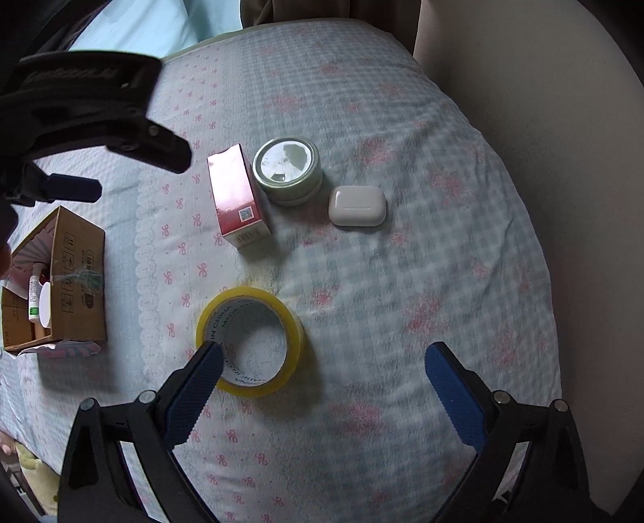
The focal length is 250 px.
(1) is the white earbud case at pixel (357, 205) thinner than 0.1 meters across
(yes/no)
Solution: Yes.
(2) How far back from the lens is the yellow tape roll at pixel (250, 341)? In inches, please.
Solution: That's 9.0 inches.
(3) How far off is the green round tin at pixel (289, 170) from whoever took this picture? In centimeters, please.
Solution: 22.3 centimeters from the camera.
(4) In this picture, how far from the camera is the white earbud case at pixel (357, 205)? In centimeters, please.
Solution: Its depth is about 23.6 centimeters.
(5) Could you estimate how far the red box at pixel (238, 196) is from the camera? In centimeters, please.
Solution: About 21.9 centimeters.
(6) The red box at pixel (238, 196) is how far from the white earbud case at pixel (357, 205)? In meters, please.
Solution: Around 0.117 meters.
